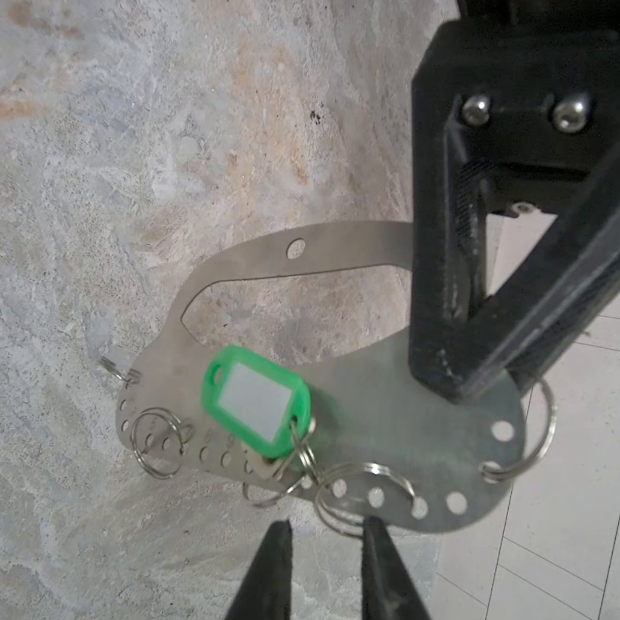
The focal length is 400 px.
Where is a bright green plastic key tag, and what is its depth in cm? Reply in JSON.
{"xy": [252, 394], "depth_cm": 11.0}
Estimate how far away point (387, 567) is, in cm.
7.3
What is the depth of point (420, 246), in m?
0.105
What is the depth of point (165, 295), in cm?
26.0
